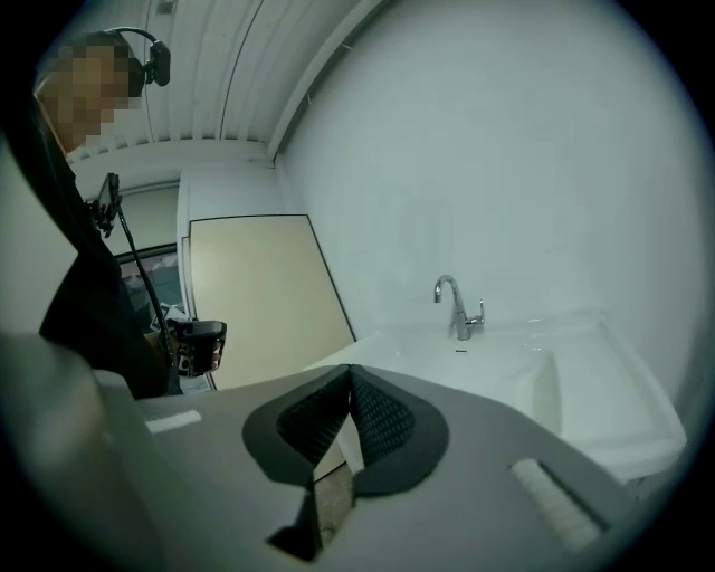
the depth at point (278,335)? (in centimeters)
~92.9 centimeters.
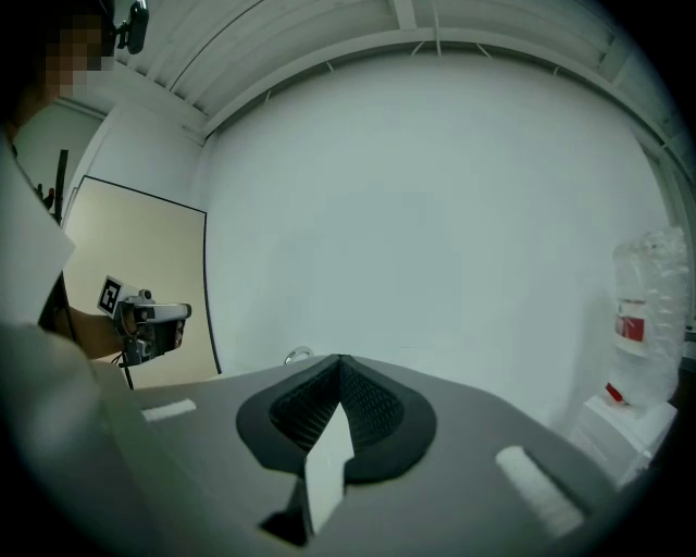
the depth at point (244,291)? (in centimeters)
~78.6 centimeters.
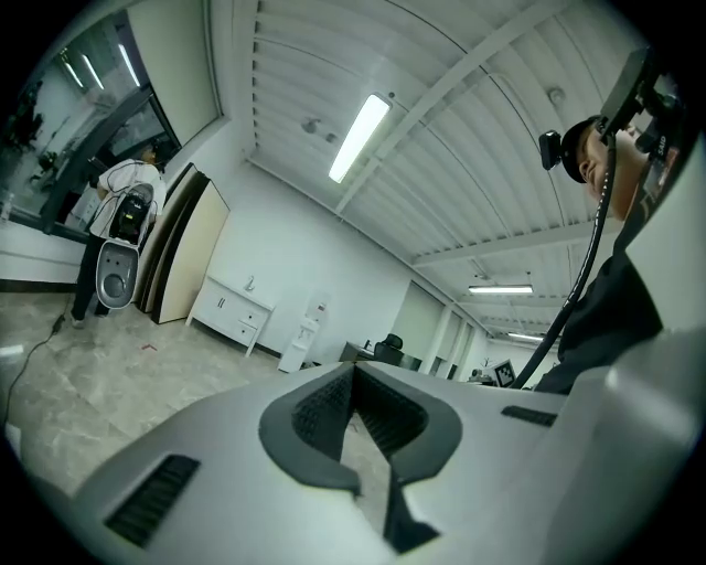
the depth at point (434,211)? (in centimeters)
~211.7 centimeters.
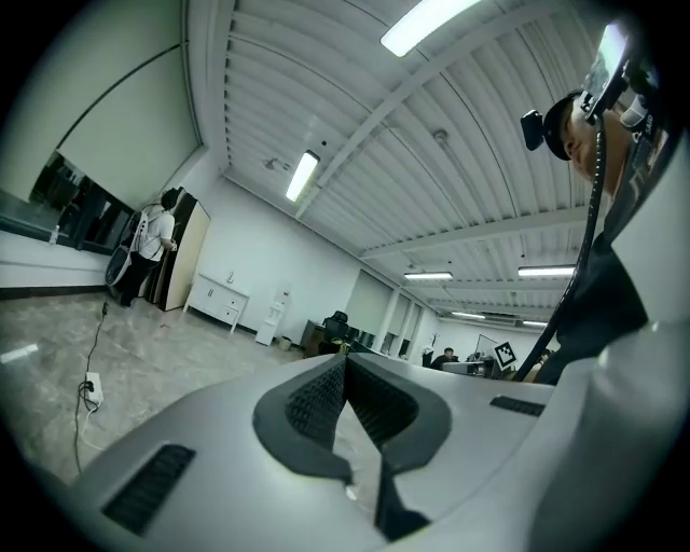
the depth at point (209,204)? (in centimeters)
~274.7 centimeters.
